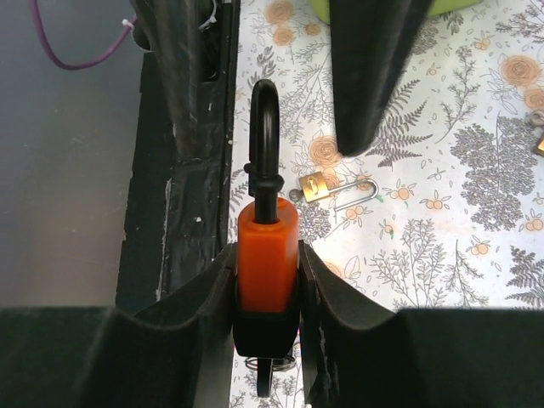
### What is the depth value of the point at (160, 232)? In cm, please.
Depth: 39.7 centimeters.

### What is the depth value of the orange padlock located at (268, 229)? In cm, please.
Around 9.6 centimeters.

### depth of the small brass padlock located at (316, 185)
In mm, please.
371 millimeters from the camera.

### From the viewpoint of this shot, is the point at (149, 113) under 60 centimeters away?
yes

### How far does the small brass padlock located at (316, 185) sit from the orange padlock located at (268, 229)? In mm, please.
281 millimeters or so.

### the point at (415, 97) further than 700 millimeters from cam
no

